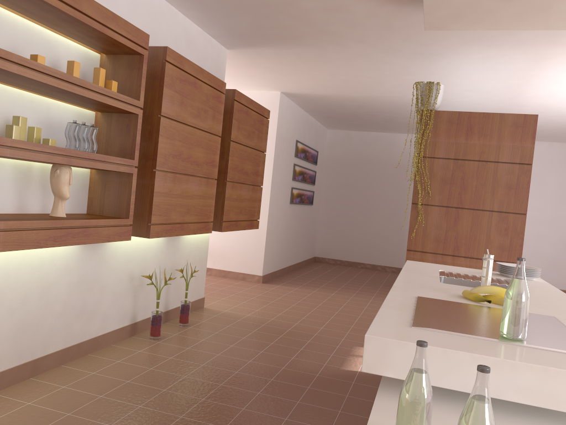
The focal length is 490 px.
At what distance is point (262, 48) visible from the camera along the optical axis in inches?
180

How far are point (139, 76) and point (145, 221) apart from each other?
0.88 m

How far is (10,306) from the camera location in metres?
2.55

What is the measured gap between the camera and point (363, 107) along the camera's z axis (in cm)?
682

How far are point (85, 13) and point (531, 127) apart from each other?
3335mm

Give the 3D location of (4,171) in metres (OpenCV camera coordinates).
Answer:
(-1.33, -0.20, 2.34)

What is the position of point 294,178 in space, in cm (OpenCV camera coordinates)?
(17, -51, 734)

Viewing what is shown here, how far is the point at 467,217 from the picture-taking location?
13.3 feet

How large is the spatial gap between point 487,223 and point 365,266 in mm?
5056

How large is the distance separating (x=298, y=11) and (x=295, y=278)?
425 cm

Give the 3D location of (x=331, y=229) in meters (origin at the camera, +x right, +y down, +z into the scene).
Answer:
(0.92, 0.32, 9.18)

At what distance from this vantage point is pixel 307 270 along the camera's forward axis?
7.97 m

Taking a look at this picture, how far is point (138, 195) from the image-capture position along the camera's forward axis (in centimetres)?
310

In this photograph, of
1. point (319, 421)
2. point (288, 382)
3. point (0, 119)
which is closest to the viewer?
point (0, 119)

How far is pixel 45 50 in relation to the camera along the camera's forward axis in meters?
2.51

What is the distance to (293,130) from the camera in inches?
279

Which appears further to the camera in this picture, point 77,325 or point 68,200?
point 77,325

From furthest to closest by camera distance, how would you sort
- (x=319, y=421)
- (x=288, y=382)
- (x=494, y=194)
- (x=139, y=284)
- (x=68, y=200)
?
(x=494, y=194) → (x=139, y=284) → (x=288, y=382) → (x=68, y=200) → (x=319, y=421)

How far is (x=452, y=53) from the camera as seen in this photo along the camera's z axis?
4154 millimetres

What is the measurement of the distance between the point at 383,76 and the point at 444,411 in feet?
14.3

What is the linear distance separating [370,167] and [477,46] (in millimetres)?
5064

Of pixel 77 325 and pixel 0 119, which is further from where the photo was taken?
pixel 77 325

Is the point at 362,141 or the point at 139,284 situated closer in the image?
the point at 139,284
